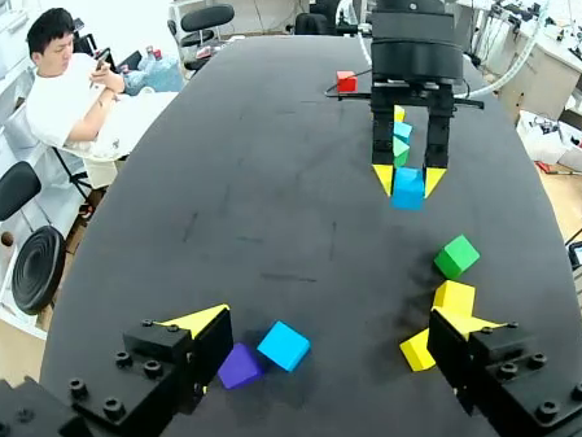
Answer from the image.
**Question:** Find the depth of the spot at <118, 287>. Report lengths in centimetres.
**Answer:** 27 centimetres

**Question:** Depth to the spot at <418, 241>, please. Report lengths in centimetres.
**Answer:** 27 centimetres

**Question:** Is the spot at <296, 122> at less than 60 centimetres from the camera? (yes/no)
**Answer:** yes

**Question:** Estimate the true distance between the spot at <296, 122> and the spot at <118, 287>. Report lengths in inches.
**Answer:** 13 inches

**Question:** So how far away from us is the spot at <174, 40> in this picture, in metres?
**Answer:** 1.85 metres

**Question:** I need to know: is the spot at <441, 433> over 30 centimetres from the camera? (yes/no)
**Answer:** no

